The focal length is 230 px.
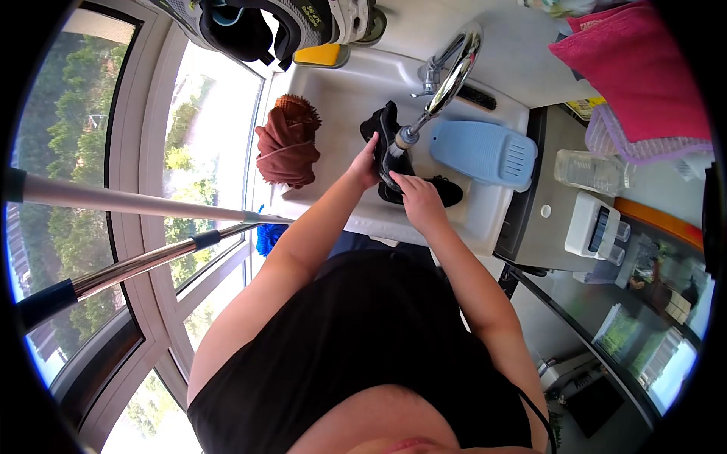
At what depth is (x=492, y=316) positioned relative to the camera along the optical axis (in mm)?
352

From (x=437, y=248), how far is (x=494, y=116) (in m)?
0.441

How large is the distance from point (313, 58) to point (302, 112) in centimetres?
14.7

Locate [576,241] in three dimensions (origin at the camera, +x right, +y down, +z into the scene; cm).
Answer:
(74.2, 7.2, 56.1)

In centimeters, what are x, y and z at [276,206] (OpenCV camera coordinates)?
(-24.3, -3.9, 60.6)

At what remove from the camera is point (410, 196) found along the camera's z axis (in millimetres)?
465

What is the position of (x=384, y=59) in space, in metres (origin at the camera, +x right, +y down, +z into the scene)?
(0.050, -0.416, 0.496)

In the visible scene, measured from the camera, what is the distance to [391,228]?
63.0 centimetres

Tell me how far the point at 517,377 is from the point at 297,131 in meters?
0.661

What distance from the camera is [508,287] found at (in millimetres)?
1567

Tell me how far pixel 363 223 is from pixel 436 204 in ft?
0.727

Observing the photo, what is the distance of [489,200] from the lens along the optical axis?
2.117 feet

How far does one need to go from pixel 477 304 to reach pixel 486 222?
32.9 centimetres

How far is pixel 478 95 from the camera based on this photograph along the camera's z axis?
50.2 cm

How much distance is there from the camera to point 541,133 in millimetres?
522

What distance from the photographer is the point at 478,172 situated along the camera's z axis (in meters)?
0.624

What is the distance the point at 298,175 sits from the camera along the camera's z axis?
22.57 inches

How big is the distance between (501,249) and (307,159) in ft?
2.204
